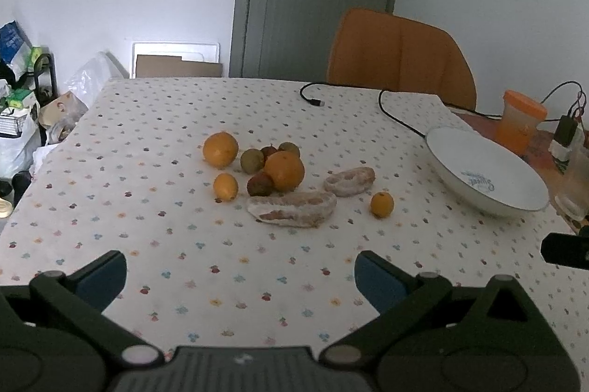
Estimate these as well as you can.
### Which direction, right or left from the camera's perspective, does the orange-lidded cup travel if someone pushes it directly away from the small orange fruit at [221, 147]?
right

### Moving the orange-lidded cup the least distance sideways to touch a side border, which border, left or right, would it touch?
right

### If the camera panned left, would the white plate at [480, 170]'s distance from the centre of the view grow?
yes

